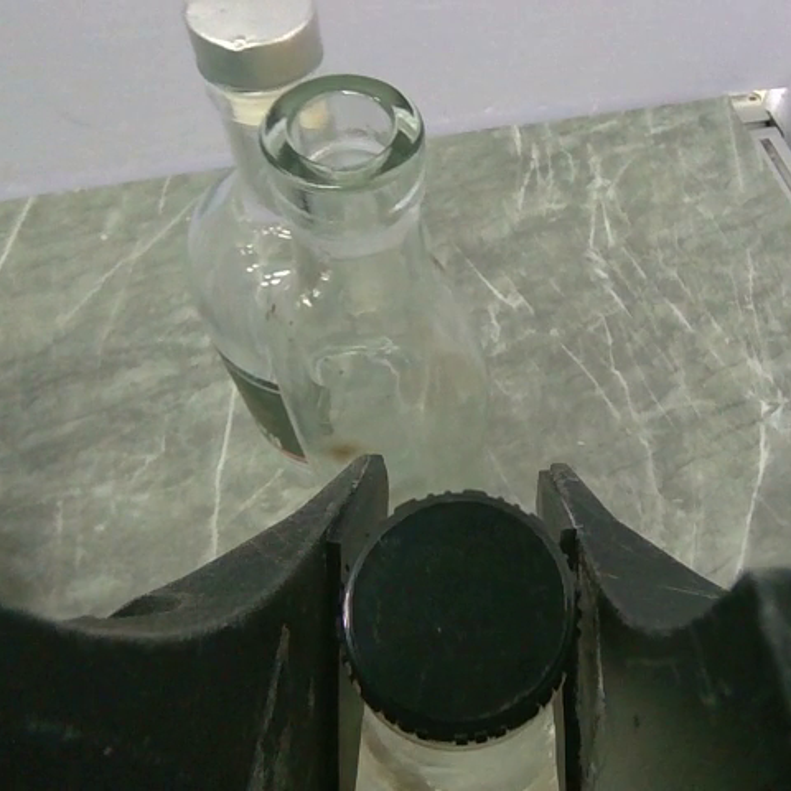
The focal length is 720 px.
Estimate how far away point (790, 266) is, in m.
0.452
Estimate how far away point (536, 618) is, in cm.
9.3
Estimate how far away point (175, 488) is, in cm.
35.8
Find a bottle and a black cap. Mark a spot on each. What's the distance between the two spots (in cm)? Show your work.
Bottle: pixel (256, 40), depth ≈ 17.4 cm
Black cap: pixel (458, 617), depth ≈ 9.2 cm
Gap across the image ≈ 12.7 cm
Depth gap = 17.4 − 9.2 = 8.2 cm
Total distance = √(gap across the image² + depth gap²) = √(12.7² + 8.2²) = 15.1 cm
